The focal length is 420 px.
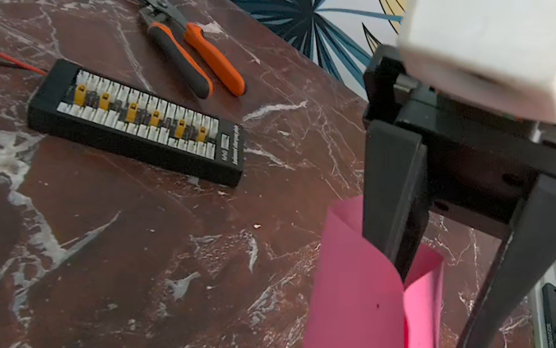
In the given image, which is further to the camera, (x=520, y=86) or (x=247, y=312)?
(x=247, y=312)

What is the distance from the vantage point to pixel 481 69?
71 mm

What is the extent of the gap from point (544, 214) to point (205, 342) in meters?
0.219

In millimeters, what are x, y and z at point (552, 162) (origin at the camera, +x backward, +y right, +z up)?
(-119, 86, 4)

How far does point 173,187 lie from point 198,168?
0.026m

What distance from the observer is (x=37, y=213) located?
308 mm

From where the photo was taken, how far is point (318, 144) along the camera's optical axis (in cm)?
51.1

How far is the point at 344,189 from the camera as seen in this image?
46.1cm

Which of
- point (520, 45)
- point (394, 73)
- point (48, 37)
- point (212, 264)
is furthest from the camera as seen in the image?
point (48, 37)

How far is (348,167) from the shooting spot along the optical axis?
1.635 feet

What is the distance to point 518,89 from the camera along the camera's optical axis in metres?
0.070

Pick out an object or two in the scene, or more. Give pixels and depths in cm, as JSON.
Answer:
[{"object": "black connector board", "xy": [134, 122], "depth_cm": 38.0}]

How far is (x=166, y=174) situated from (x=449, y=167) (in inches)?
10.58

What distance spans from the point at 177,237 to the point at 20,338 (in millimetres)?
106

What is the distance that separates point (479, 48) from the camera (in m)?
0.070

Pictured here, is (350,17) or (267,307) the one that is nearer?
(267,307)

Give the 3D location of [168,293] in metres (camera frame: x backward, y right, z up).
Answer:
(-0.293, -0.066, -0.072)

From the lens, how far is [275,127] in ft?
1.638
